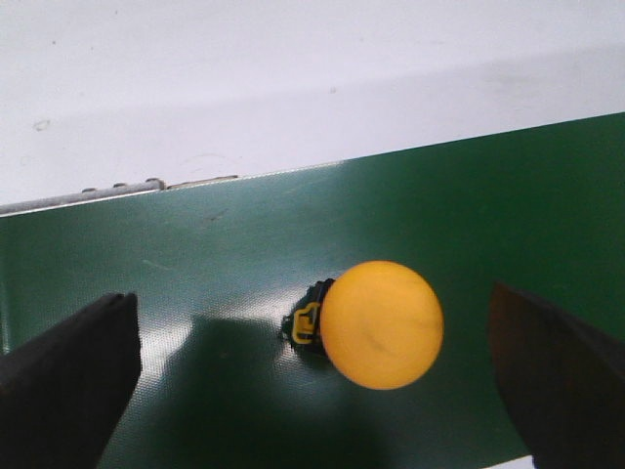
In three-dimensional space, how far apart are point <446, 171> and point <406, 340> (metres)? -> It comes to 0.118 m.
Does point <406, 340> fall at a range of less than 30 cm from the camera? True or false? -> true
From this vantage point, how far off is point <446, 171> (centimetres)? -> 23.6 cm.
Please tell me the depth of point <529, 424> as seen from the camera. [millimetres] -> Maybe 85 mm.
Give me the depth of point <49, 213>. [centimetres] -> I'd estimate 21.0 cm.
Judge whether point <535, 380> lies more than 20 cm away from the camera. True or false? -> false
